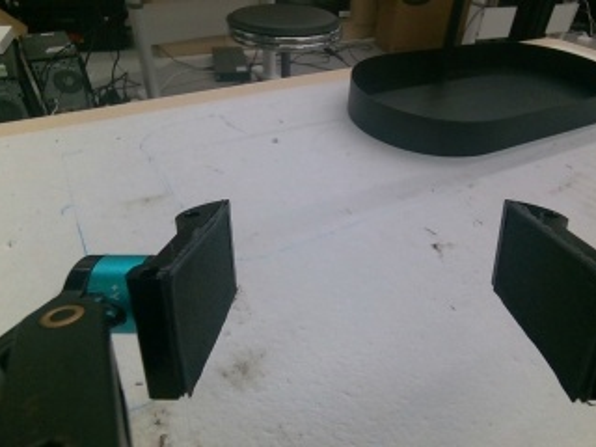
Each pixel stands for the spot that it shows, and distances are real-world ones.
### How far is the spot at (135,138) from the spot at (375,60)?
23.2 centimetres

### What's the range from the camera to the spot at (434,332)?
18.4 centimetres

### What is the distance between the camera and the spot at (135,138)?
32.4 centimetres

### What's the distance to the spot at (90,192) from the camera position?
26.8 centimetres

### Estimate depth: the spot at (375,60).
39.0 centimetres

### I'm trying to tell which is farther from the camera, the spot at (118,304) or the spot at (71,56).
The spot at (71,56)

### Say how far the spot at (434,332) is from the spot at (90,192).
22.4 centimetres

